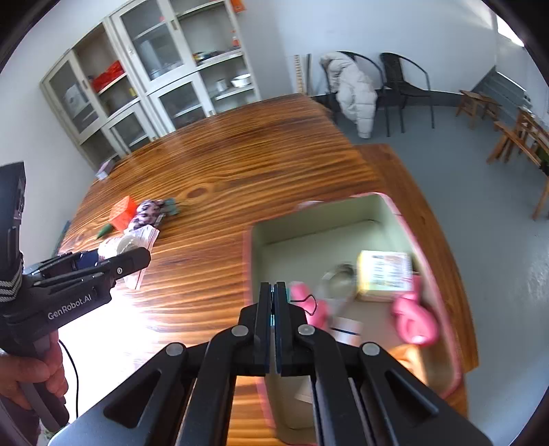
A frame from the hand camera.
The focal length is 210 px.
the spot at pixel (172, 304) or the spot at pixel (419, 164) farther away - The spot at pixel (419, 164).
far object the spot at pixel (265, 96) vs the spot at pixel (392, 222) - The spot at pixel (265, 96).
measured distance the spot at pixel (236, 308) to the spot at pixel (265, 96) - 202.0 centimetres.
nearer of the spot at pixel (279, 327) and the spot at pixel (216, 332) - The spot at pixel (279, 327).
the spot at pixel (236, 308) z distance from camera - 25.2 centimetres.
